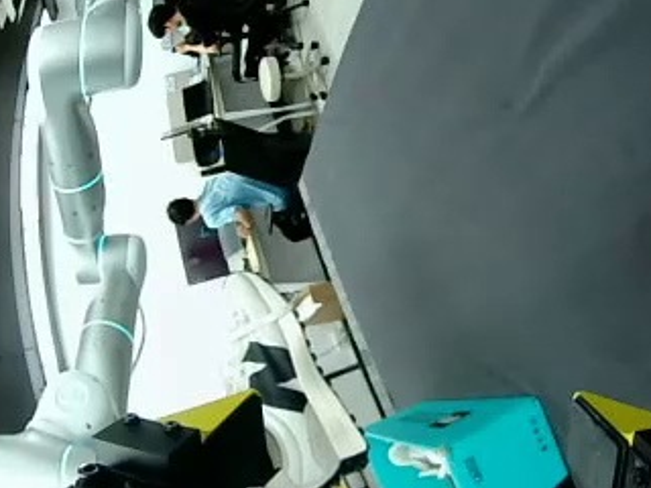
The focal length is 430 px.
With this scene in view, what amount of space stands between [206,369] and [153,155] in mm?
1922

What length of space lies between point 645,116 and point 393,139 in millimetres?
444

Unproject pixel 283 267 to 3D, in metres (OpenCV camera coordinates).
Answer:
(-0.307, 0.169, 3.131)

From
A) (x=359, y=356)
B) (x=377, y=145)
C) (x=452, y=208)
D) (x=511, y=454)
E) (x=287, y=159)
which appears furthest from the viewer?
(x=359, y=356)

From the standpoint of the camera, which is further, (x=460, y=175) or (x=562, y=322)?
(x=460, y=175)

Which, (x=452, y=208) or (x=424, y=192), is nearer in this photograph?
(x=452, y=208)

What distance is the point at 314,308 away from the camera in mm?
2818

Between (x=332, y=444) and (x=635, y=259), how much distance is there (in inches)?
13.99

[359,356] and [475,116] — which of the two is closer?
[475,116]

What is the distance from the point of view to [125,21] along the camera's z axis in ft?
1.674

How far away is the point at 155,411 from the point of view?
3009 millimetres

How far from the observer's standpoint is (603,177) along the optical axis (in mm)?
325

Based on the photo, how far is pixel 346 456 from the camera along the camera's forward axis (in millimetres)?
420

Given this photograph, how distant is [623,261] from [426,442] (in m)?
0.346

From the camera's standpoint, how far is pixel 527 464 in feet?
1.476

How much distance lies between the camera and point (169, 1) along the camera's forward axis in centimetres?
272.4

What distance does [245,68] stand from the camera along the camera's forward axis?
10.808 feet

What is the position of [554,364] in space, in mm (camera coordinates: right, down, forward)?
(266, 148, 445)

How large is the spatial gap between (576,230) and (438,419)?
0.386 meters

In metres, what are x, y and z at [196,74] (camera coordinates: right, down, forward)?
(-1.329, -1.624, 3.868)

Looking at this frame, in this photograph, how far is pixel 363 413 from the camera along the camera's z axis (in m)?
3.350

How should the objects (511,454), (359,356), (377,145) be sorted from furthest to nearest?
(359,356) > (377,145) > (511,454)

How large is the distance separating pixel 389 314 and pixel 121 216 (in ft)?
10.588
